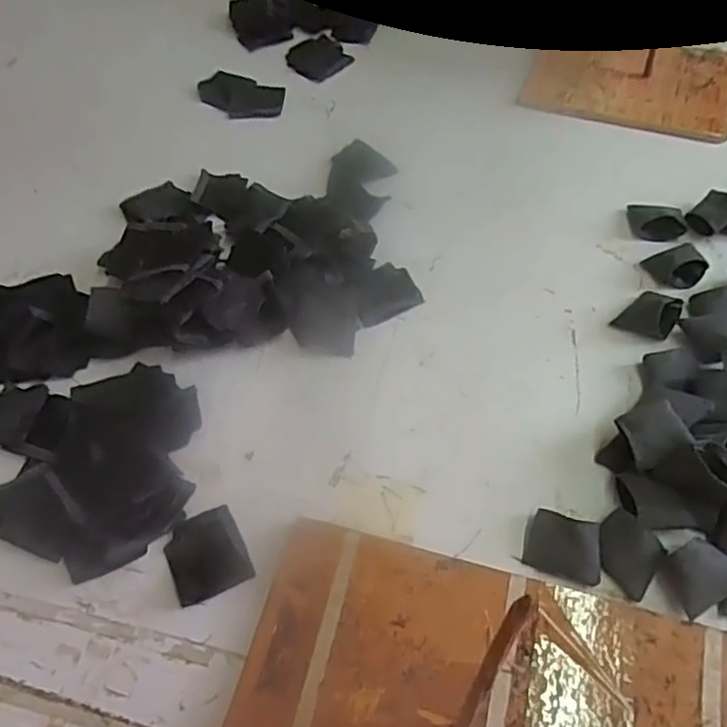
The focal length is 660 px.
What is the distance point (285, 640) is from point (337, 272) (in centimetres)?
27.6

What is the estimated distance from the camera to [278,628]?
38.1 cm

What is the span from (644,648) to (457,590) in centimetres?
10.6

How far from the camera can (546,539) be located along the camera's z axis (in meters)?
0.40

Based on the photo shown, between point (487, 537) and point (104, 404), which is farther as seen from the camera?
point (104, 404)

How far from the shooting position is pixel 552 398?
1.542ft

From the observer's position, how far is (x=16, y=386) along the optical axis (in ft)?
1.60

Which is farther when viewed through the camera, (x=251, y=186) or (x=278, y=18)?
(x=278, y=18)

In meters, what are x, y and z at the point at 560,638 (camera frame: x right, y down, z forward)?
(0.111, 0.155, 0.370)

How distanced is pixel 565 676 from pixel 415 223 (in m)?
0.36

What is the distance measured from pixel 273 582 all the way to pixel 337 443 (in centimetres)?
10.3

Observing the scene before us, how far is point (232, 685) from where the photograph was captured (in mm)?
375

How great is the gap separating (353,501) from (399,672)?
0.11 metres

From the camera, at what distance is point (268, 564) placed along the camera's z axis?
40.7 cm

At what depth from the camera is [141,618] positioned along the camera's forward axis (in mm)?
394

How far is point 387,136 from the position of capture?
0.64m

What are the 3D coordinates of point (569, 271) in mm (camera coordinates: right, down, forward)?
(167, -75, 536)

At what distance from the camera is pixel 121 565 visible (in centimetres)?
40.9

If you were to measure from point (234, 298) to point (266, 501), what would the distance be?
5.88 inches

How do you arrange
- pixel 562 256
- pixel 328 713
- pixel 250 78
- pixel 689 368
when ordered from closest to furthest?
1. pixel 328 713
2. pixel 689 368
3. pixel 562 256
4. pixel 250 78

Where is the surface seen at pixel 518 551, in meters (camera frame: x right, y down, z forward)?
(0.096, 0.117, 0.409)

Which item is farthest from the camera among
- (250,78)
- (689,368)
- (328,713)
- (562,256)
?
(250,78)

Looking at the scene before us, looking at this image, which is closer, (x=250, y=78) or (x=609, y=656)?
(x=609, y=656)
